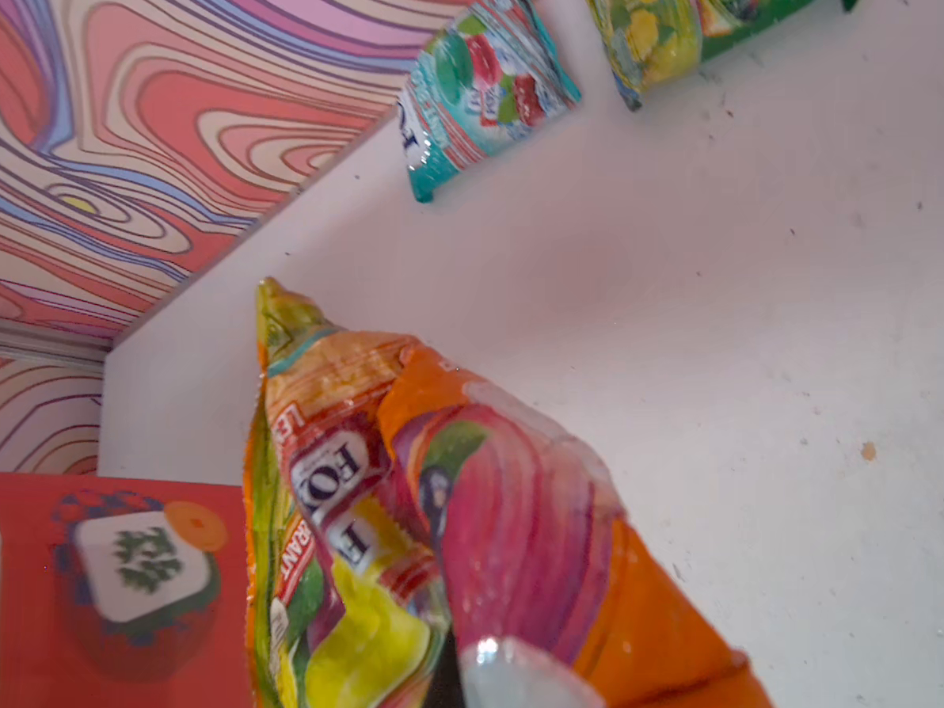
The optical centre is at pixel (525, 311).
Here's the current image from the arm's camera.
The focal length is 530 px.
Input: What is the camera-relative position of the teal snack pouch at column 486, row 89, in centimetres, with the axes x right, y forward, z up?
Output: (-1.1, 40.4, 16.4)
